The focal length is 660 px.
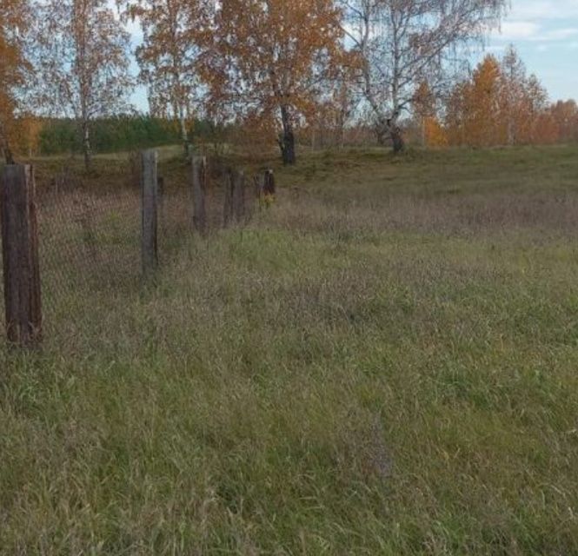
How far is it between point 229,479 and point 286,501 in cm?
28

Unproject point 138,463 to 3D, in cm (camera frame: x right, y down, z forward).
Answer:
(-64, 79, 283)

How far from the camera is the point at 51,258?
20.3ft

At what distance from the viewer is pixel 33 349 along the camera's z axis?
401 centimetres

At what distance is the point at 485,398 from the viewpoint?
3.52 meters

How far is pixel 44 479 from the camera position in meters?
2.66

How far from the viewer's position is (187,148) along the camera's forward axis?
32.0 m

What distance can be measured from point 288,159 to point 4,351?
1098 inches

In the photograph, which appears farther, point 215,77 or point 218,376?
point 215,77

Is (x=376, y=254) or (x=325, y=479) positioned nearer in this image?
(x=325, y=479)

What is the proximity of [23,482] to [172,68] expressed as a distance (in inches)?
1108

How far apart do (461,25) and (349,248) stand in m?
26.5

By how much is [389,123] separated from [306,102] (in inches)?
292

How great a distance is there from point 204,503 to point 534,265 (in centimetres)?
617

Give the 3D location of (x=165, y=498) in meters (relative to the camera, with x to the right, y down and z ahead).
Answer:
(-0.48, 0.85, 2.57)

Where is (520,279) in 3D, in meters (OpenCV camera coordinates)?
(2.31, 0.01, 6.64)

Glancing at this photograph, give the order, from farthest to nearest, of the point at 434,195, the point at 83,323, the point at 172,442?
the point at 434,195 → the point at 83,323 → the point at 172,442

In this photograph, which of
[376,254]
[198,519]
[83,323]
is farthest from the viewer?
[376,254]

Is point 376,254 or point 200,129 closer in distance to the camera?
point 376,254

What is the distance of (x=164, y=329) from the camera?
15.0 feet

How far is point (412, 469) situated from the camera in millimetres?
2754

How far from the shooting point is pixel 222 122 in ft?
92.9

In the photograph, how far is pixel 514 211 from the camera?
1458 centimetres
